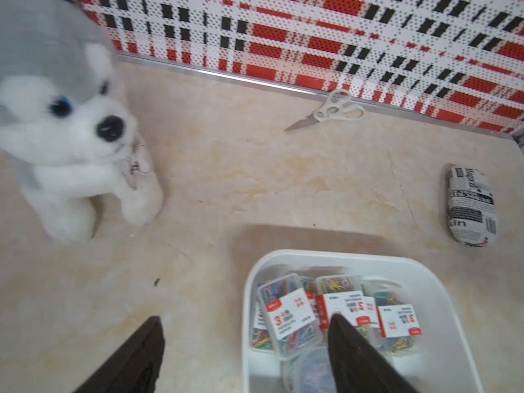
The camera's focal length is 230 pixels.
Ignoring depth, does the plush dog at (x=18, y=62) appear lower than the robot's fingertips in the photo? no
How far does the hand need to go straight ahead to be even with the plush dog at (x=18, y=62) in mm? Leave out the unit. 88
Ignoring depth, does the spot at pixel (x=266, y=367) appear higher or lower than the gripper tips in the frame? lower
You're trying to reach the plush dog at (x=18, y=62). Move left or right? left
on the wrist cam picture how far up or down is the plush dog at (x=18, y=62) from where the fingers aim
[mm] up 95
